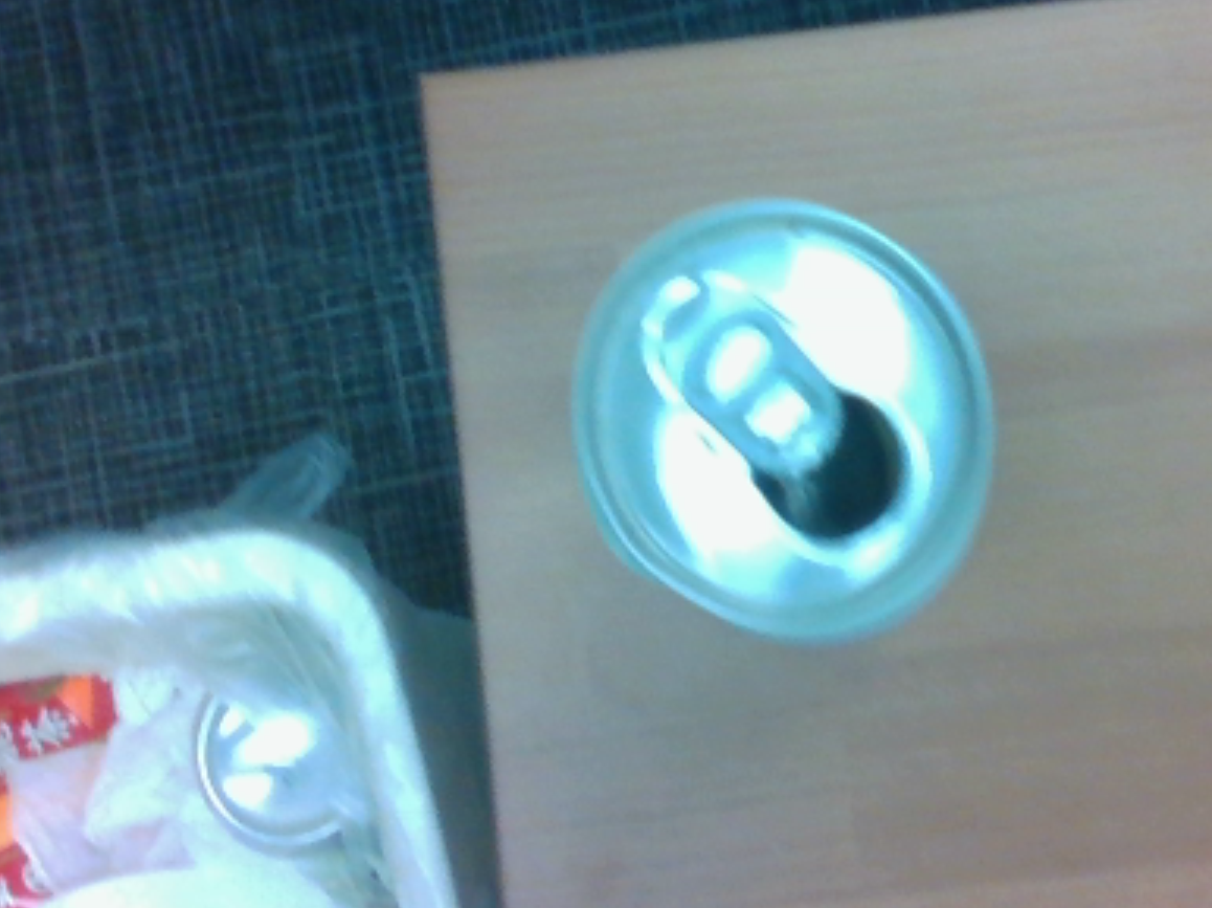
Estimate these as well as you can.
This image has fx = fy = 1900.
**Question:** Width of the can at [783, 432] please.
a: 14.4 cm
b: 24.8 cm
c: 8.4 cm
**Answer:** c: 8.4 cm

